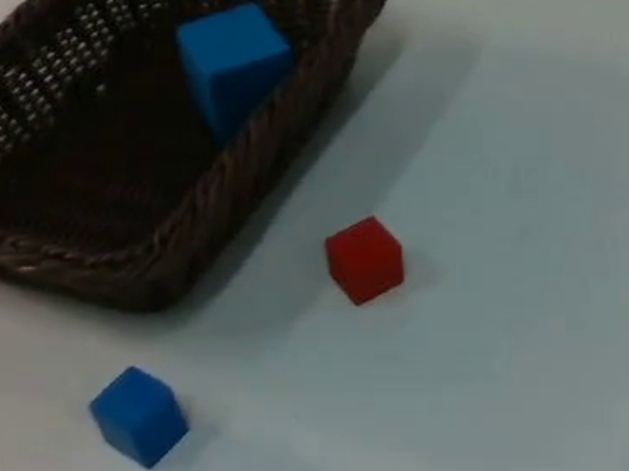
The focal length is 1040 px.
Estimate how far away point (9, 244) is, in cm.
48.7
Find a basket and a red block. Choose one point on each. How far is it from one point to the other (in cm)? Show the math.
Basket: at (53, 250), depth ~ 48.1 cm
Red block: at (364, 259), depth ~ 51.8 cm
Difference across the image ~ 13.9 cm
Depth difference = 51.8 - 48.1 = 3.7 cm
Distance = sqrt(difference across the image**2 + depth difference**2) = sqrt(13.9**2 + 3.7**2) = 14.4 cm
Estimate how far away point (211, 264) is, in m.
0.556
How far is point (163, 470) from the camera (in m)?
0.476
